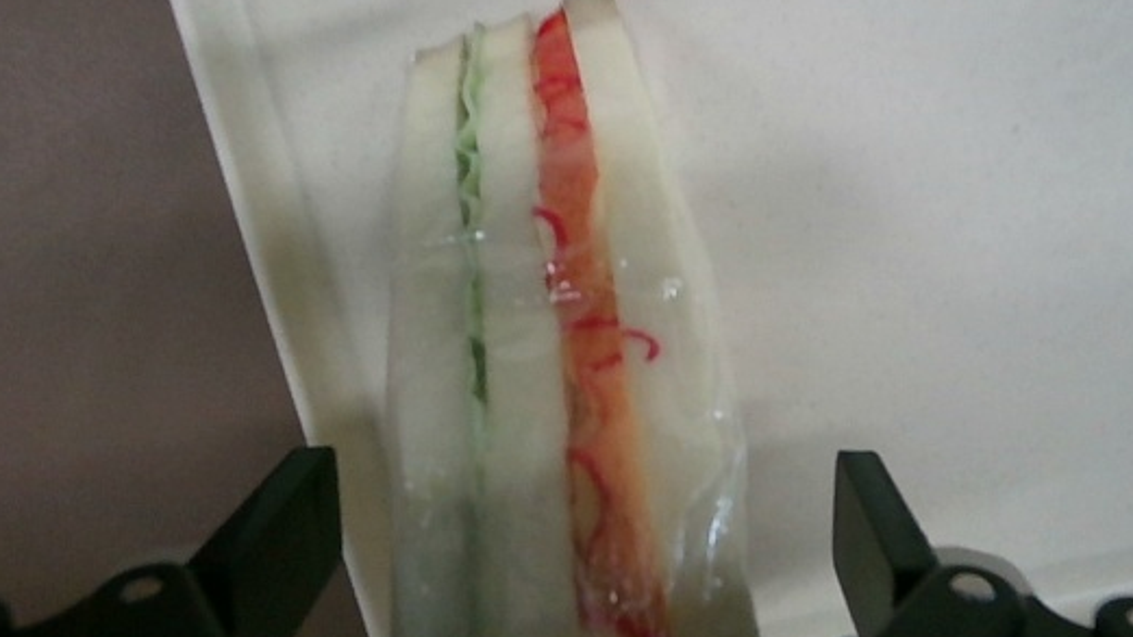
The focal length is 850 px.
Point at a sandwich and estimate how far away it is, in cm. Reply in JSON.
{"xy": [562, 379], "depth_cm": 14.0}
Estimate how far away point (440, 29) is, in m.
0.191
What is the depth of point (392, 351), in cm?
14.7
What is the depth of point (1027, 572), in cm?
21.2
